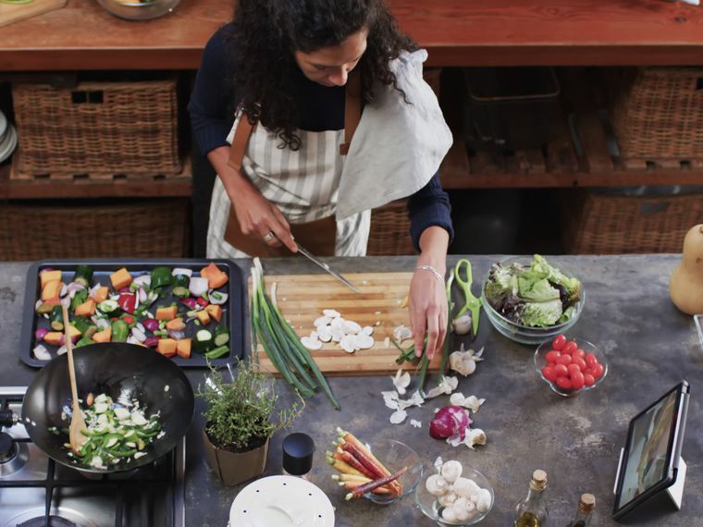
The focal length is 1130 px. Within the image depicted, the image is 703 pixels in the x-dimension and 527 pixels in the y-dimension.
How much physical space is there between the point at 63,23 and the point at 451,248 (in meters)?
1.63

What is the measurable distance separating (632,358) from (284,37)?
1.13 metres

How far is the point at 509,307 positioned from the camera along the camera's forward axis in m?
2.71

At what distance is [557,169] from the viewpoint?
13.0 feet

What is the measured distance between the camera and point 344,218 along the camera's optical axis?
113 inches

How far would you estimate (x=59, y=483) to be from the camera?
7.56ft

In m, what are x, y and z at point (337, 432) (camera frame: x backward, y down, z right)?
(-2.50, 0.37, -0.03)

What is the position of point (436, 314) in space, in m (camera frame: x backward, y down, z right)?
(-2.57, 0.12, 0.19)

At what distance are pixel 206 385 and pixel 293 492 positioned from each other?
0.33m

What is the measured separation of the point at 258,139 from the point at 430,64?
96 cm

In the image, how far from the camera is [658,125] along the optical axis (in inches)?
152

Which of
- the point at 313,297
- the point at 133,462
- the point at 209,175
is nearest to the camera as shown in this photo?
the point at 133,462

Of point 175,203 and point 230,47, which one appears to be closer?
point 230,47

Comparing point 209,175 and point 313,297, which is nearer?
point 313,297

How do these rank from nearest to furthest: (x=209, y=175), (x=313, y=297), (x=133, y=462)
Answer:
(x=133, y=462) < (x=313, y=297) < (x=209, y=175)

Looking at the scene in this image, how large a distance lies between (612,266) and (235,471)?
1168 millimetres

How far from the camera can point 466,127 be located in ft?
12.9

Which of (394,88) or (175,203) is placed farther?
(175,203)

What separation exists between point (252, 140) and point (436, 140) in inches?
18.3

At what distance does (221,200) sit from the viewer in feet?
10.1

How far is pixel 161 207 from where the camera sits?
402 centimetres

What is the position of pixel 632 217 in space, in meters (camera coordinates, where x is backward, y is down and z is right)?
(-4.18, -0.17, 1.02)

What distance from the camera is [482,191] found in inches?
164
